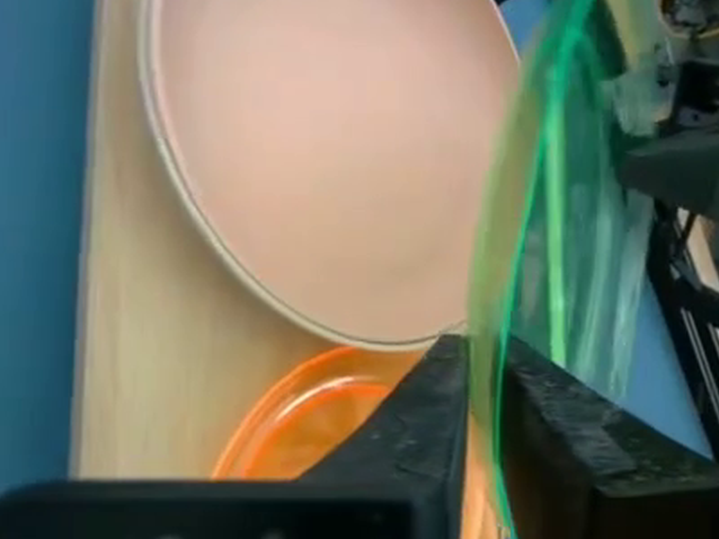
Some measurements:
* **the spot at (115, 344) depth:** 197mm.
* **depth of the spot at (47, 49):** 242mm.
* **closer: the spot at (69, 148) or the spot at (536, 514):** The spot at (536, 514).
